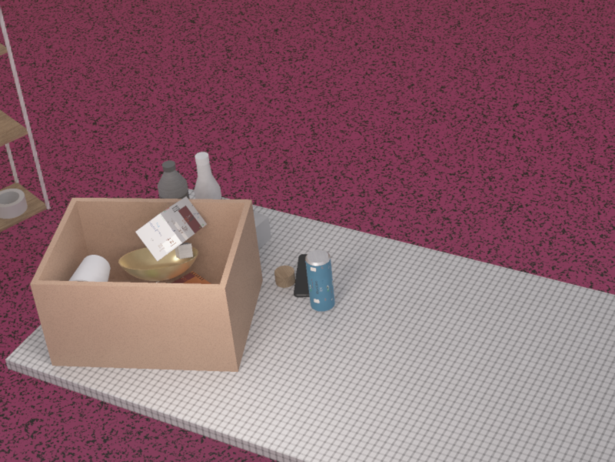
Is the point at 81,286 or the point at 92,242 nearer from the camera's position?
the point at 81,286

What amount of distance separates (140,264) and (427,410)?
2.324 ft

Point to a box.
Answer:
(171, 228)

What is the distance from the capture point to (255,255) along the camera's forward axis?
2892 mm

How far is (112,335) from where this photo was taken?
8.943 ft

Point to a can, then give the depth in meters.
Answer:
[320, 280], 2.811 meters

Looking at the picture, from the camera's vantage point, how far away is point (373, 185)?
177.22 inches

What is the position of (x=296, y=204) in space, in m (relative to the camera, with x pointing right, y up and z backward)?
(-0.037, 0.089, -4.454)

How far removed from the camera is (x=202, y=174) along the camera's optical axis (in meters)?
2.992

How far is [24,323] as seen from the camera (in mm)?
4075

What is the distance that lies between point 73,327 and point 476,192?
2.007 metres

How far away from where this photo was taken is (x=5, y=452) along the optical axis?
3.632m

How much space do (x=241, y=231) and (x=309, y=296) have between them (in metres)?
0.251

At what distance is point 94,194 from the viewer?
15.121ft

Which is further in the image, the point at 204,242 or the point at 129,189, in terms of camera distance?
the point at 129,189

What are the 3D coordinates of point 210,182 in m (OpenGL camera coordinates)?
(-0.219, 0.108, -3.005)

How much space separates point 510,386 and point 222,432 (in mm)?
573

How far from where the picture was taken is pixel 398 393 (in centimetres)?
264.5

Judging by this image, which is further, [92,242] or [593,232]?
[593,232]
